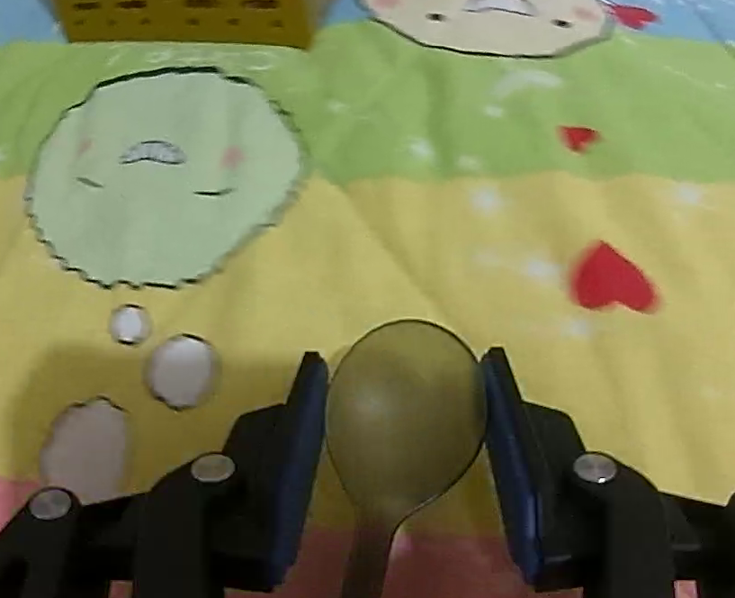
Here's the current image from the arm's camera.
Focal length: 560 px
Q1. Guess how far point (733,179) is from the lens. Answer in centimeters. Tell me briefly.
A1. In camera coordinates, point (733,179) has a depth of 17.5 centimeters.

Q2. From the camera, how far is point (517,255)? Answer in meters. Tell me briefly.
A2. From where the picture was taken, point (517,255) is about 0.164 meters away.

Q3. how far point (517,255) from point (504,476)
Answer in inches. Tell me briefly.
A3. The Euclidean distance from point (517,255) to point (504,476) measures 3.6 inches.

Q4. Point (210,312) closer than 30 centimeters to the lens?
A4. yep

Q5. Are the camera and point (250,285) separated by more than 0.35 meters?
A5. nope

